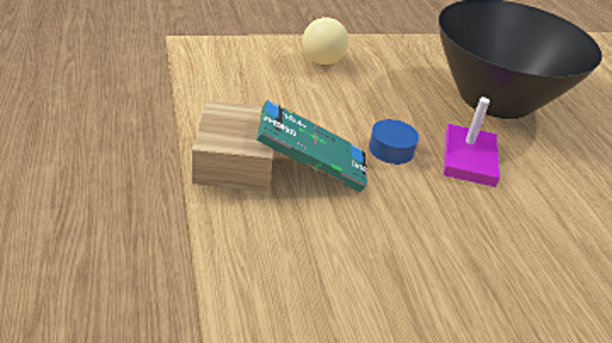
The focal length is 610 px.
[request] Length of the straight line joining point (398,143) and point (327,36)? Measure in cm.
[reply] 21.2
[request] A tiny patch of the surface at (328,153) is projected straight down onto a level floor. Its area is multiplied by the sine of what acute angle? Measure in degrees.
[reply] 65
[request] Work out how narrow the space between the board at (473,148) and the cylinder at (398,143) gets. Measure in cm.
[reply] 3.6
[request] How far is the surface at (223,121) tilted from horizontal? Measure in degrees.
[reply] 0
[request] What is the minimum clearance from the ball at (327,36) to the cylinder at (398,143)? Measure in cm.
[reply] 15.2
